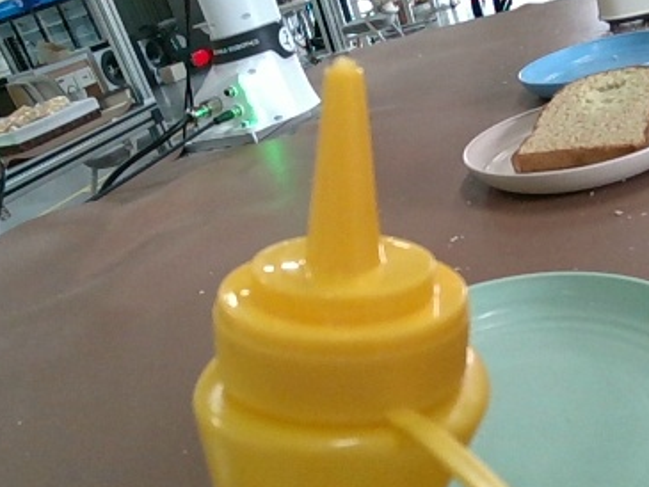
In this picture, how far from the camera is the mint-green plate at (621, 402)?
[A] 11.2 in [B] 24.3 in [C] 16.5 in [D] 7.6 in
[A]
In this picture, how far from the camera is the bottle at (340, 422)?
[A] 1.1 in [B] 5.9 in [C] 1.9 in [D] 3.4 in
[D]
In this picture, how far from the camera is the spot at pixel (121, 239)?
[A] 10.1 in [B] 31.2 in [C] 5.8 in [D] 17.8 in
[B]
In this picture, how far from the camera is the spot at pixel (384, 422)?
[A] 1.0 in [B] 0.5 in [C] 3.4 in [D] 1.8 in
[C]
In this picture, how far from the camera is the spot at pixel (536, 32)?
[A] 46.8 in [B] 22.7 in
[A]
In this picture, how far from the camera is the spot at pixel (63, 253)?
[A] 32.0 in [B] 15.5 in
[A]
